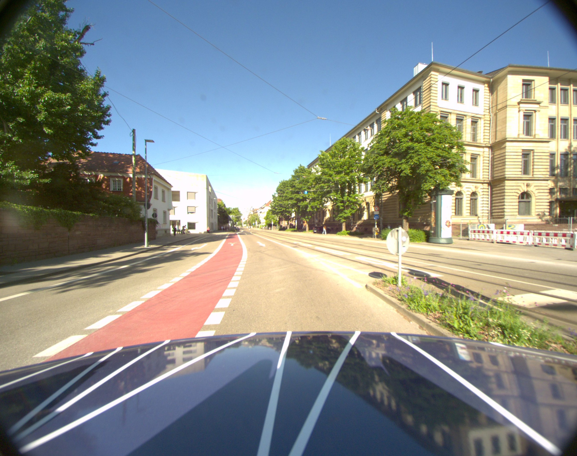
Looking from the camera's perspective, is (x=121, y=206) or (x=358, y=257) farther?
(x=121, y=206)

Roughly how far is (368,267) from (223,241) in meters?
18.3

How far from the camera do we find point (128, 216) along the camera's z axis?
1793 centimetres

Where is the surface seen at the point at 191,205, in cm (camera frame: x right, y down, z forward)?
(-2232, -567, 4634)

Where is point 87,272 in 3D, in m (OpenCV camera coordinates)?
(-8.49, 1.78, 8.52)

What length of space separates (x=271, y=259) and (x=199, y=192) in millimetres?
42859

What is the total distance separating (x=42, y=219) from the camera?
9756 millimetres

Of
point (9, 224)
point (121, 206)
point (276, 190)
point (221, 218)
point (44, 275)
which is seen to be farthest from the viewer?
point (221, 218)

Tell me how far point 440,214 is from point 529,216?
18123 millimetres

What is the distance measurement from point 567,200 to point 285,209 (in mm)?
49909

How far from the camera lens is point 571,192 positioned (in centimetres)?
2473

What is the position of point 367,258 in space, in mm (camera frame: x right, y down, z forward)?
(3912, 1399, 10181)

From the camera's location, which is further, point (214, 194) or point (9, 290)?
point (214, 194)

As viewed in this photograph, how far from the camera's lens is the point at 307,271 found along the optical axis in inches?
297

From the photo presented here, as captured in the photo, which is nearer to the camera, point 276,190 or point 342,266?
point 342,266

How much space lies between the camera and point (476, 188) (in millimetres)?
24768

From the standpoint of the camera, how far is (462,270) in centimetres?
723

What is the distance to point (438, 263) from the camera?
8.59m

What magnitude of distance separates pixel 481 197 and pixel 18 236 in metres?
39.6

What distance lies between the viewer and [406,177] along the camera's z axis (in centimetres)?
1891

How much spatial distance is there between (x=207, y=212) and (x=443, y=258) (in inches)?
1822

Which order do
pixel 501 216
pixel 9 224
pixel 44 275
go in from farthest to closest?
1. pixel 501 216
2. pixel 9 224
3. pixel 44 275

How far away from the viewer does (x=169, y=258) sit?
1187 cm
